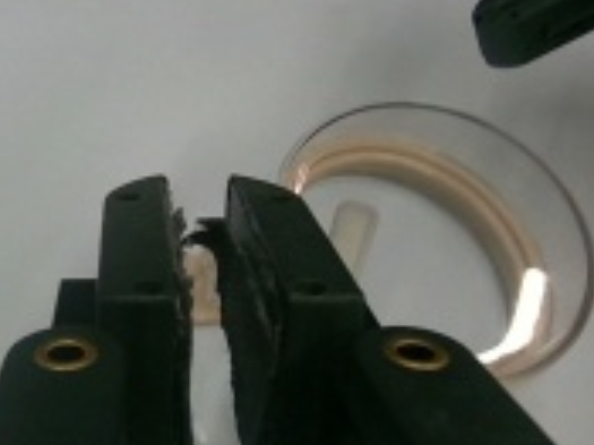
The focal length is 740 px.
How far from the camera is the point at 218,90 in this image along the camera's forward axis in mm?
335

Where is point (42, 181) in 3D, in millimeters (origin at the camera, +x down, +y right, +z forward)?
(-16, -99, 275)

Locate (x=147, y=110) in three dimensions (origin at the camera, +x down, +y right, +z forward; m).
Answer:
(-0.048, -0.065, 0.313)

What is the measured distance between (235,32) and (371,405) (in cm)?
31.3

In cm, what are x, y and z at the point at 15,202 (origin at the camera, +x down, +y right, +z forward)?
(-0.8, -10.6, 26.5)

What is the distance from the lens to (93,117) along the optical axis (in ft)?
0.989

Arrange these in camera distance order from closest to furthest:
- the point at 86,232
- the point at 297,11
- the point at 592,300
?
the point at 86,232 < the point at 592,300 < the point at 297,11

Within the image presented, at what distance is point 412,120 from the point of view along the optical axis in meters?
0.366

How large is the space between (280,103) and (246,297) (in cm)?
25.8

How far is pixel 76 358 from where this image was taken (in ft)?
0.232

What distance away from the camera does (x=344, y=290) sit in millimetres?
83

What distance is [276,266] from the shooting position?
8.6 cm

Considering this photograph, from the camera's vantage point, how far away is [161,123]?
1.023 feet

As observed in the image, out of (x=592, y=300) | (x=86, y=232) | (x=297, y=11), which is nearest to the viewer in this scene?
(x=86, y=232)

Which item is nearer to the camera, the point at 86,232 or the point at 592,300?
the point at 86,232

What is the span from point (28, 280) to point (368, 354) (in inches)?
7.96

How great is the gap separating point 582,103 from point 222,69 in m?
0.191

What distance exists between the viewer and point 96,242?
26.9cm

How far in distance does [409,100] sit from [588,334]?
0.131 m

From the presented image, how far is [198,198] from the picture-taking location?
29.7cm

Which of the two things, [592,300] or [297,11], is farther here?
[297,11]
